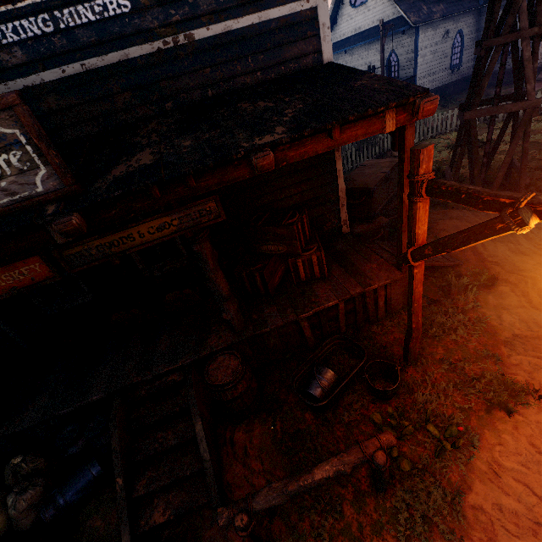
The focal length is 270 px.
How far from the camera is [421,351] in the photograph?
457cm

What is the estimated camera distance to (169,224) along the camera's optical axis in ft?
10.6

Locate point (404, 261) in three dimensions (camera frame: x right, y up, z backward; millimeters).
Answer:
(1619, 118, -3289)

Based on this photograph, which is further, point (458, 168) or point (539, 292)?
point (458, 168)

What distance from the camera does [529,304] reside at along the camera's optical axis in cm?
480

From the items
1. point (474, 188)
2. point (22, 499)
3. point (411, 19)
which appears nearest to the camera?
point (474, 188)

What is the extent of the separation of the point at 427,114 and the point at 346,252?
299 cm

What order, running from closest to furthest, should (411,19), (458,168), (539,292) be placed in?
(539,292) < (458,168) < (411,19)

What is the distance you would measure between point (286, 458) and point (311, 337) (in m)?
1.91

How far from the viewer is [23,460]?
4.08 metres

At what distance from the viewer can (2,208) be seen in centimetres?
265

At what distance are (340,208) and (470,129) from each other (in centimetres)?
442

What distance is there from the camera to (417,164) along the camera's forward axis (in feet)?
8.79

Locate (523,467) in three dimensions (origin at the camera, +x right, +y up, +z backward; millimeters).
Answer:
(2911, -2268, -3121)

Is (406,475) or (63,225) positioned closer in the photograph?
(63,225)

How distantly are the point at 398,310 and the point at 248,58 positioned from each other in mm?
5097

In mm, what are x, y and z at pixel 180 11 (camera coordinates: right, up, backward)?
(-1254, 3609, -3768)

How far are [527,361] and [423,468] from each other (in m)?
2.33

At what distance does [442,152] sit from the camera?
37.8 ft

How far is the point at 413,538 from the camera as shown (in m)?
2.89

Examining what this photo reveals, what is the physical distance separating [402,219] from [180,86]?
4018 mm

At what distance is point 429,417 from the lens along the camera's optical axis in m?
3.68

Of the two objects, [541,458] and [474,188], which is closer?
[474,188]
